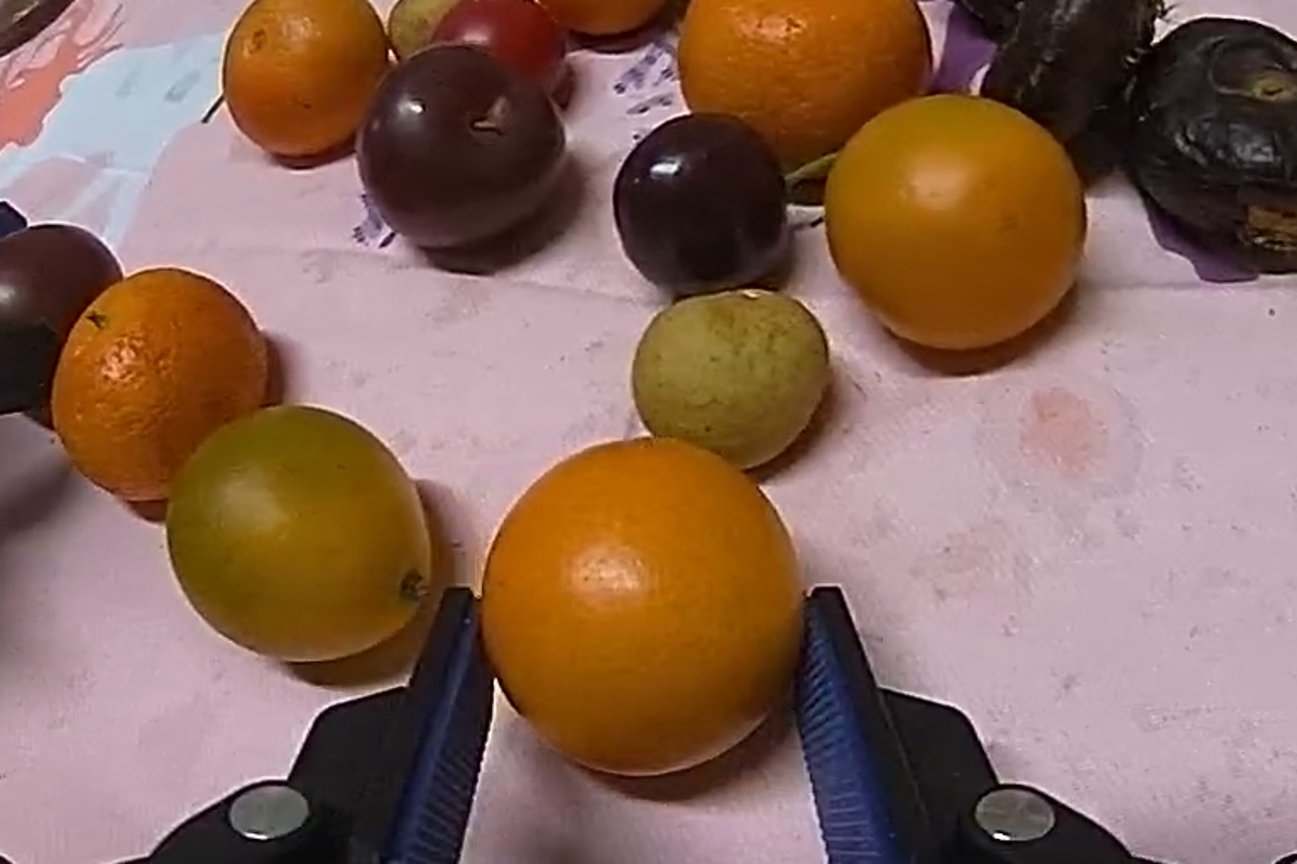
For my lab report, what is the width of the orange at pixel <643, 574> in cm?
3.5 cm
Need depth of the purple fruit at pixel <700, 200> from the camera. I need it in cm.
15.7 cm
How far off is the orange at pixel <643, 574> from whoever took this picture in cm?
10.5 cm
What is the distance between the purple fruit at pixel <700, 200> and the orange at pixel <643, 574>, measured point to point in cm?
7.0 cm
